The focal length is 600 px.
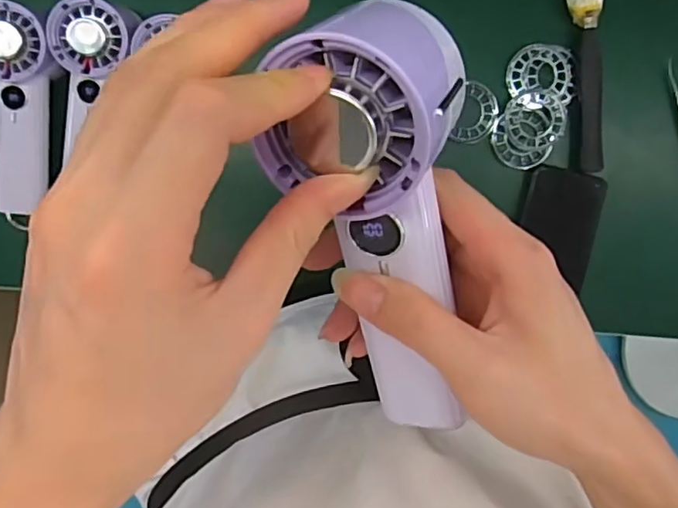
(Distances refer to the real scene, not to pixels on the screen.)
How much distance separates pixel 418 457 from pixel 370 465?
24 mm

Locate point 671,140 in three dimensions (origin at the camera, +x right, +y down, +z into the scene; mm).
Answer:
(329, -112, 570)

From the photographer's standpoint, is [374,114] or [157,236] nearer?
[157,236]

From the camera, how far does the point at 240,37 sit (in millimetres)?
170

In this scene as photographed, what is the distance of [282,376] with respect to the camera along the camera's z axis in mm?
395

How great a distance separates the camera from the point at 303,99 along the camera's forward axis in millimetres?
167

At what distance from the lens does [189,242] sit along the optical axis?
0.520ft

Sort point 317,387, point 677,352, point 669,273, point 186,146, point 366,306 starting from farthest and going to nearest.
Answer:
point 677,352, point 669,273, point 317,387, point 366,306, point 186,146

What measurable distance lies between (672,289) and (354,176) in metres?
0.50

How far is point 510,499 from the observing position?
0.31 meters

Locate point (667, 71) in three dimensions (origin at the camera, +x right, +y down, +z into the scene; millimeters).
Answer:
(320, -178, 558)

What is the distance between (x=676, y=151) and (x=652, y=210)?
64 mm

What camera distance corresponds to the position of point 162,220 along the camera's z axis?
14.9cm

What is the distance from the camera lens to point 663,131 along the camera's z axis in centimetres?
57.0

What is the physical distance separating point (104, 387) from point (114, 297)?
0.086ft

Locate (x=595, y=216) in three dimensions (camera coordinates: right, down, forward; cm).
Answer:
(25.3, -3.7, 57.8)

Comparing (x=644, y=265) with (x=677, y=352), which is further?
(x=677, y=352)

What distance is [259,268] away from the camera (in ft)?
0.60

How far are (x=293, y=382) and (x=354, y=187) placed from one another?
225 mm

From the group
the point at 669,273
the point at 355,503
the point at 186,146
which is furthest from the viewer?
the point at 669,273

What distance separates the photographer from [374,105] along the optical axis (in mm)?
183

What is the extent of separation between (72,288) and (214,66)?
6.9 centimetres

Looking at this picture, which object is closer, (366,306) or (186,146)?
(186,146)
